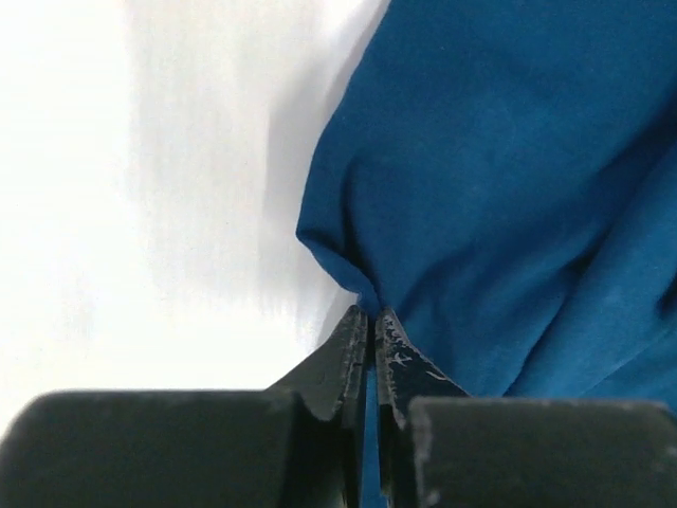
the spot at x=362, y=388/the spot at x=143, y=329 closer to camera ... The spot at x=362, y=388
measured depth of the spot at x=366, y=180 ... 160 mm
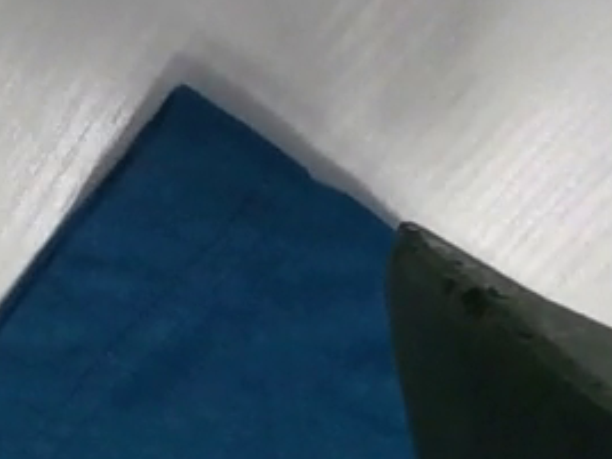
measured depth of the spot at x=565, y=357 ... 97 mm
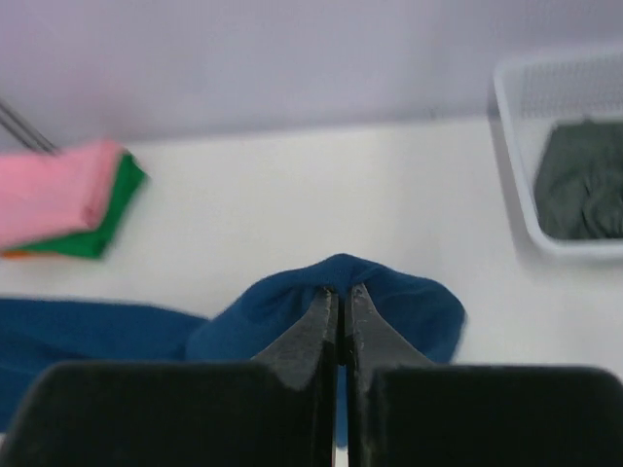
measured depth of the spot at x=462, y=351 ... 505 mm
